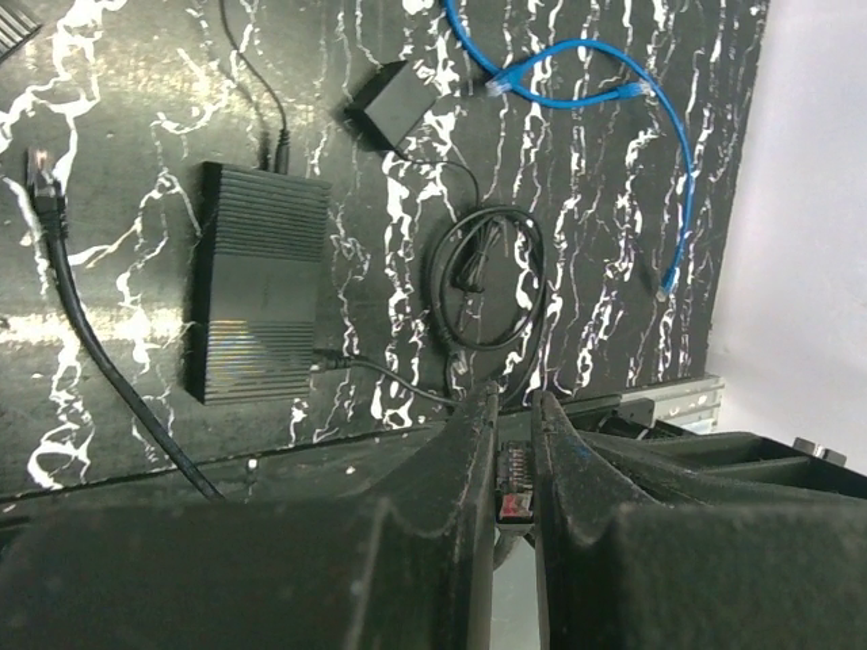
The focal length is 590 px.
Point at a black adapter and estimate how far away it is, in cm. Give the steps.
Position in the image: (392, 104)
Edge pixels: (367, 136), (420, 78)
Size in pixels = √((420 - 367)² + (136 - 78)²) = 79 px
Physical size ≈ 5.3 cm
Distance = focal length · physical size / size in pixels = 590 · 5.3 / 79 = 39.6 cm
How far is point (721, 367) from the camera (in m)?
0.875
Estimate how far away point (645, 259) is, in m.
0.673
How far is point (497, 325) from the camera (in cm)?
53.1
